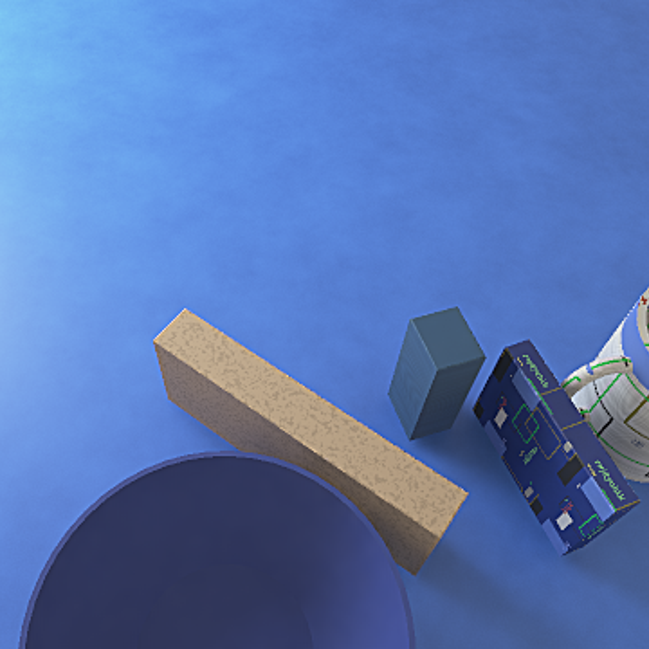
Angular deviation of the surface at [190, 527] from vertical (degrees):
45
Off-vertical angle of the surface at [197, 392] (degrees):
0
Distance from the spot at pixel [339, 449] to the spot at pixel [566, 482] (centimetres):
13
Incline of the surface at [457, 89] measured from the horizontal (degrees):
0
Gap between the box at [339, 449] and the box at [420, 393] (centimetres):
4
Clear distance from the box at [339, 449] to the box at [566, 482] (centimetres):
6
